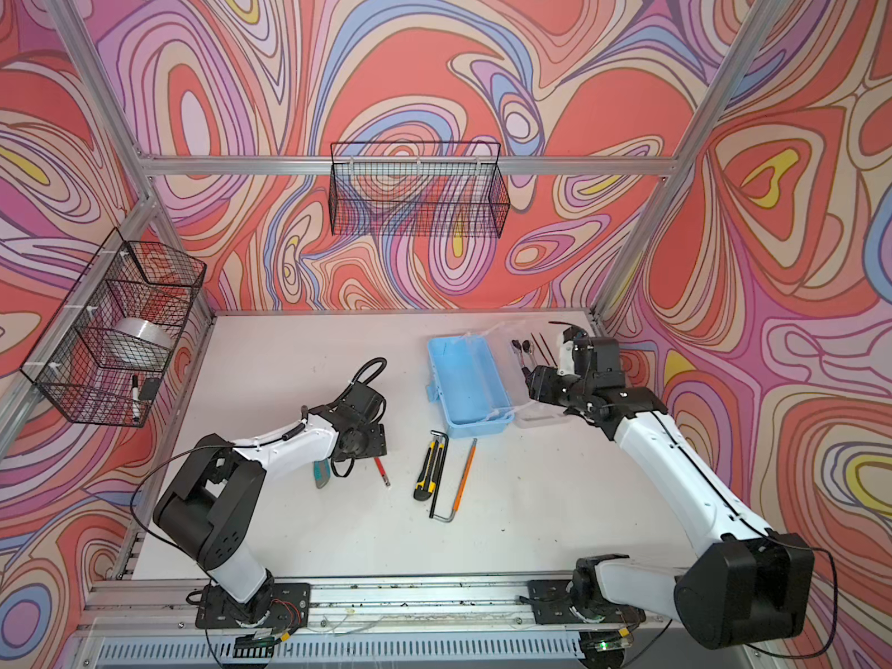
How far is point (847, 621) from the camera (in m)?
0.602
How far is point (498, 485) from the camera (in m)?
0.904
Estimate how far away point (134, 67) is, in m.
0.783
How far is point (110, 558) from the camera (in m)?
0.824
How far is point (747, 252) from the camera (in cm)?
76.2
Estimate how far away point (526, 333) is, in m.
1.048
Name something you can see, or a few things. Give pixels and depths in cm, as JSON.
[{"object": "blue plastic tool box", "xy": [470, 398], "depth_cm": 104.1}, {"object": "yellow black utility knife", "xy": [426, 483], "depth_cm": 88.7}, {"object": "black hex key", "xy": [445, 450], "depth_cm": 94.7}, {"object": "silver tape roll", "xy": [132, 330], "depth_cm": 74.9}]
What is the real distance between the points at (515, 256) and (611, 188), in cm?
27.2
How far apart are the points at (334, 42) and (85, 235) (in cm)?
59.4
